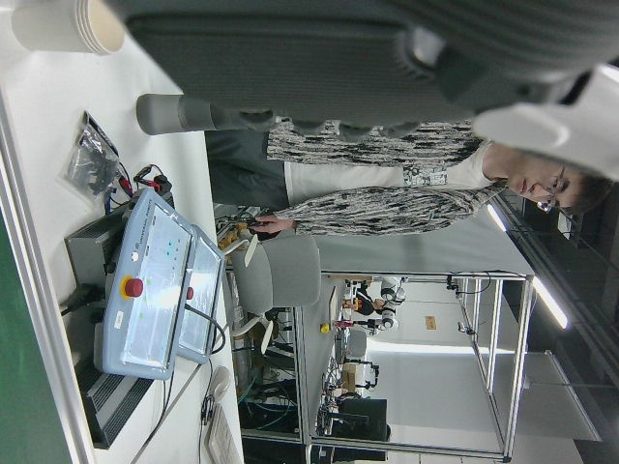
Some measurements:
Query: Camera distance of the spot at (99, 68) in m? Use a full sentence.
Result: The image puts the spot at (99, 68) at a depth of 0.764 m.
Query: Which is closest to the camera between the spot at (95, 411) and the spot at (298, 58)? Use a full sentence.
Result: In the comparison between the spot at (95, 411) and the spot at (298, 58), the closer to the camera is the spot at (298, 58).
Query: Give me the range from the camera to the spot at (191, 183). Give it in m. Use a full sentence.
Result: The depth of the spot at (191, 183) is 1.043 m.
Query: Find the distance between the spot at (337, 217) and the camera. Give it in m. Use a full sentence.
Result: The distance from the camera to the spot at (337, 217) comes out to 1.400 m.
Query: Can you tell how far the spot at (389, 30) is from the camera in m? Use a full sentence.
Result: The estimated depth of the spot at (389, 30) from the camera is 0.076 m.
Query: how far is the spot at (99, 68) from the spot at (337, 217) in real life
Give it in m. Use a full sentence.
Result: Taking depth into account, the spot at (337, 217) and the spot at (99, 68) are 0.811 m apart.
